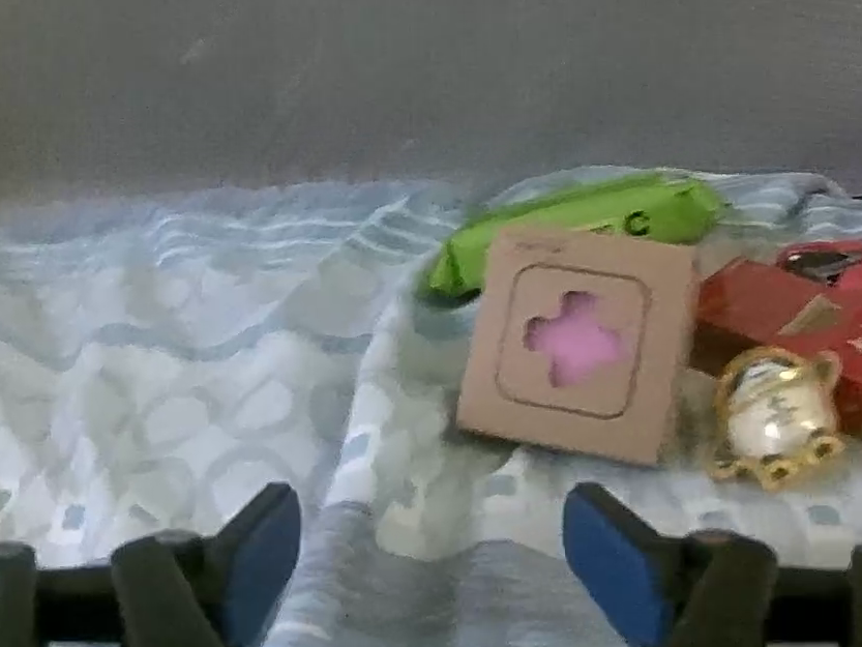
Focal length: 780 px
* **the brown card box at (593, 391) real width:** 2.6 inches.
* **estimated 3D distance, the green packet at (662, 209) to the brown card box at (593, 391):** 4.0 inches.
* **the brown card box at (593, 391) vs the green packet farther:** The green packet.
